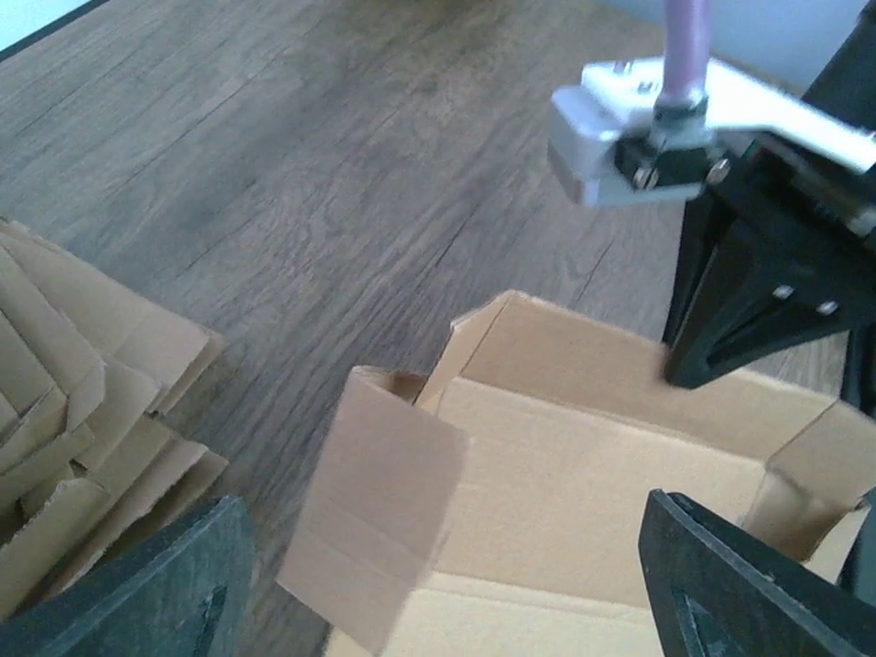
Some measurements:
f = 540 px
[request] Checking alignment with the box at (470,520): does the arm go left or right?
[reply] right
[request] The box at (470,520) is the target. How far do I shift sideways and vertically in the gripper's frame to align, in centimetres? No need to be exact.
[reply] right: 1 centimetre / down: 10 centimetres
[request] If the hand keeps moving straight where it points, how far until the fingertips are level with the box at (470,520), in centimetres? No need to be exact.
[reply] 10 centimetres
